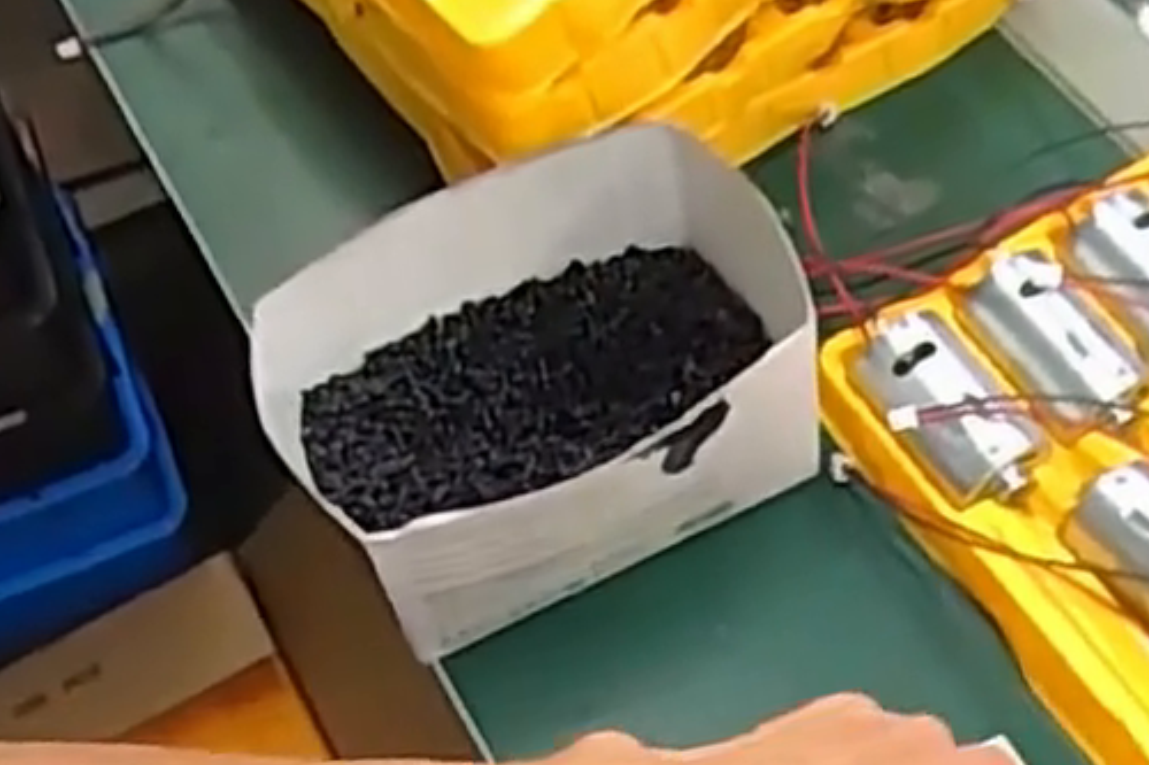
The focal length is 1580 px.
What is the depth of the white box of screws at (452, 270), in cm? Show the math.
Edge pixels: (308, 495), (796, 251)
Physical size: about 16.5 cm
Size in pixels = sqrt((796 - 308)^2 + (495 - 251)^2) = 546 px
Depth = focal length * physical size / size in pixels = 1580 * 16.5 / 546 = 47.7 cm
